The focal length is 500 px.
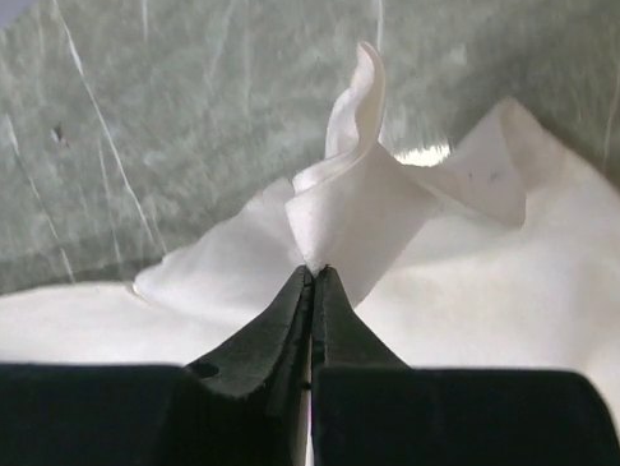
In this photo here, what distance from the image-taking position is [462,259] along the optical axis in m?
0.22

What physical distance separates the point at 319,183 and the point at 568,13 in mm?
119

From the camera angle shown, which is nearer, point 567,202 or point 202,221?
point 567,202

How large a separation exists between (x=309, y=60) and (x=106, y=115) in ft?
0.51

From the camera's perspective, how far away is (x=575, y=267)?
0.646ft

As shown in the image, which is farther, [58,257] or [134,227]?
[58,257]

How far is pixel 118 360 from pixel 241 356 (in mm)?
339

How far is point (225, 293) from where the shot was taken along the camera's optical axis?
30.9cm

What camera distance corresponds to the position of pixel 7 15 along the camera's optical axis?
352 mm

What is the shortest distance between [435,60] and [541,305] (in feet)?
0.37

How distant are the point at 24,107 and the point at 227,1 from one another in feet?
0.66

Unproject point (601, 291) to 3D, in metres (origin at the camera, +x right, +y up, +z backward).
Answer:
(0.116, -0.023, -0.194)

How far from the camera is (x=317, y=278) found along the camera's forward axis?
0.440 feet

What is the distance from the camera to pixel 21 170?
387mm

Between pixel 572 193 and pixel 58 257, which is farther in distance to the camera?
pixel 58 257

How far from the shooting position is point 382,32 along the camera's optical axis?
8.54 inches

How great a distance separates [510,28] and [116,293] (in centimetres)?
30.1

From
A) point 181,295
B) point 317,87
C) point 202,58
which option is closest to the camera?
point 317,87

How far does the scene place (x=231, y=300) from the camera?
1.011 ft

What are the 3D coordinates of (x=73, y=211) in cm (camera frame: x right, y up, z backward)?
(-16.8, 1.6, -36.3)

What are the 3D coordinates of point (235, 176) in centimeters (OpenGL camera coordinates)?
(-4.1, 3.1, -27.8)

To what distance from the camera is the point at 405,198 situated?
171 mm

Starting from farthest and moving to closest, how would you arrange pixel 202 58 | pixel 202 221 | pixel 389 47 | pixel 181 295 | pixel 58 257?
pixel 58 257, pixel 181 295, pixel 202 221, pixel 202 58, pixel 389 47
